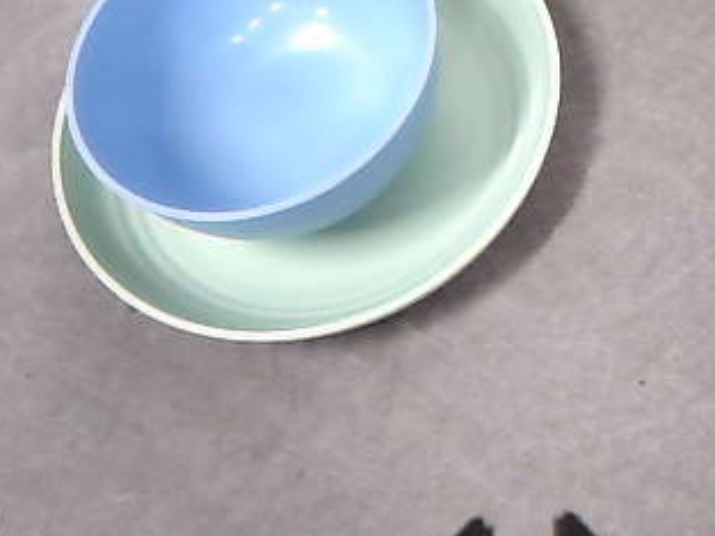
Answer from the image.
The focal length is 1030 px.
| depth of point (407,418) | 0.364 m |
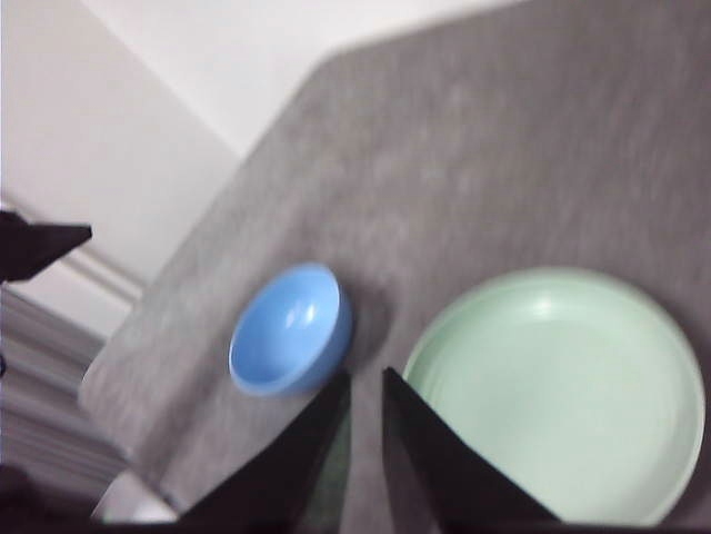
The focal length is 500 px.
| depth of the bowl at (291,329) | 0.537 m |
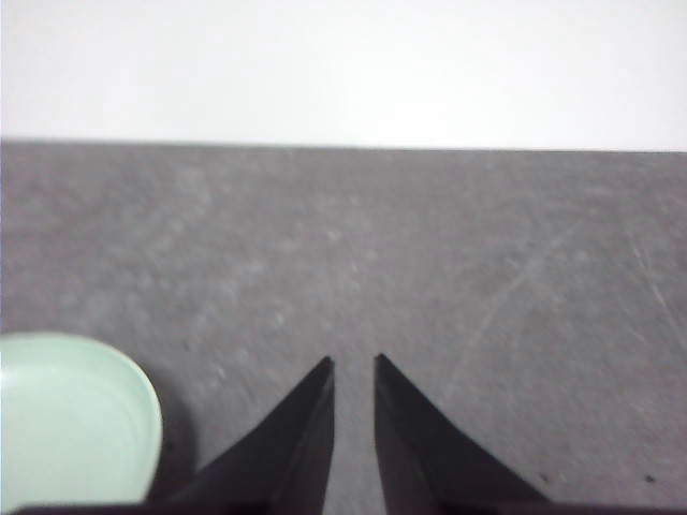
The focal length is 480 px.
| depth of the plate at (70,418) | 0.279 m |
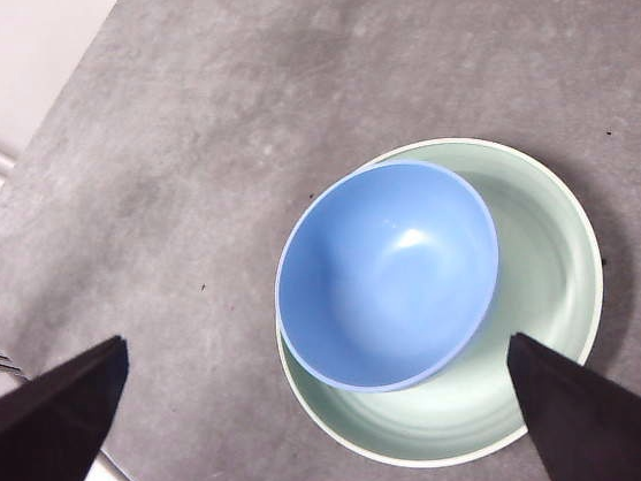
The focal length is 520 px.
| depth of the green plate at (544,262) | 0.301 m |
